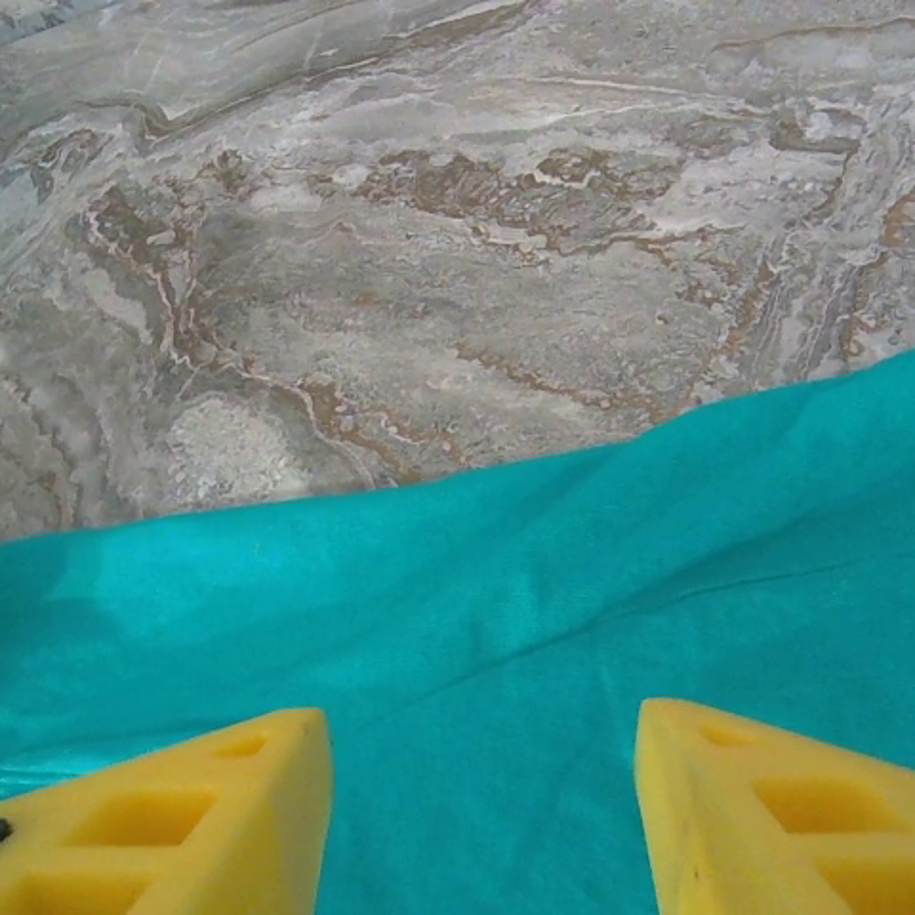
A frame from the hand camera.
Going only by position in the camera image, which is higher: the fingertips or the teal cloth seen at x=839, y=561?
the teal cloth seen at x=839, y=561

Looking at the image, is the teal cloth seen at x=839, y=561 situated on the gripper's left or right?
right

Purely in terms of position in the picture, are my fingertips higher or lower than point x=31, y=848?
higher

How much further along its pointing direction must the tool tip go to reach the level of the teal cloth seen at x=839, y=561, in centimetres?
6.4

